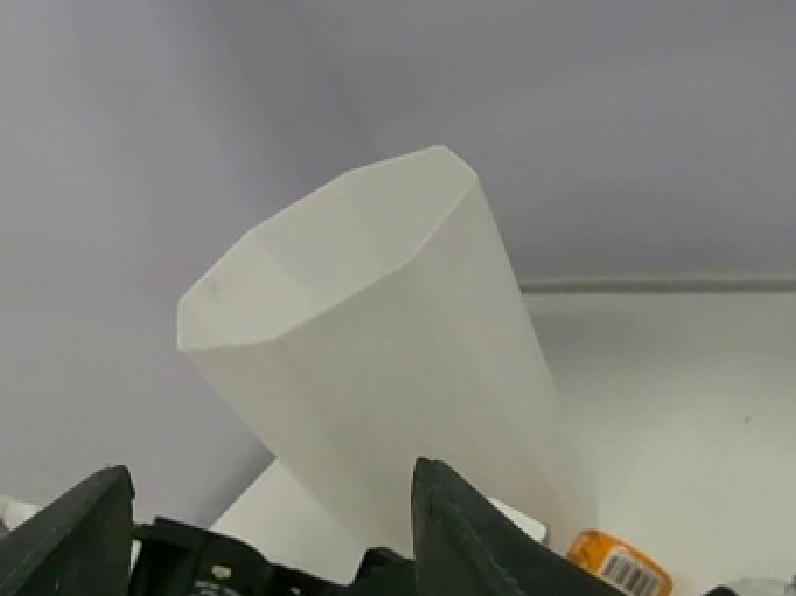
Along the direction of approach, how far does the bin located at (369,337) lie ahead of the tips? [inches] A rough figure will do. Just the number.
10
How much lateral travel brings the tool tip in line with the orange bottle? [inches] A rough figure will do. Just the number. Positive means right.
8
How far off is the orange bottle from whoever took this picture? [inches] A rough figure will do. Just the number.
21
